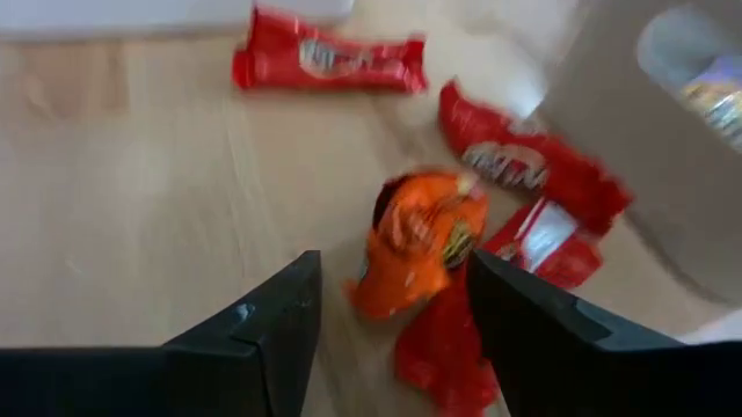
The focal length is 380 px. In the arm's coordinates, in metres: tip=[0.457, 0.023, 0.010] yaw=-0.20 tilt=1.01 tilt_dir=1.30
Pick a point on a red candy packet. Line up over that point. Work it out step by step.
Red candy packet: pixel (295, 57)
Where the gripper would land: (406, 270)
Error right in the image: about -0.043 m
Error up in the image: about 0.098 m
Image right, in the arm's axes = (cos(yaw), sin(yaw)) = (cos(-0.20), sin(-0.20)) = (0.980, -0.199)
Image up, in the arm's axes = (-sin(yaw), cos(yaw)) = (0.199, 0.980)
Move = error right * image right + error up * image up = -0.043 * (0.980, -0.199) + 0.098 * (0.199, 0.980) = (-0.023, 0.105) m
Target = tip + move = (0.457, 0.023) + (-0.023, 0.105) = (0.434, 0.128) m
Distance to move = sqrt((-0.023)^2 + 0.105^2) = 0.107 m
Lined up to begin with (within 0.02 m)? 0.107 >= 0.02, so no
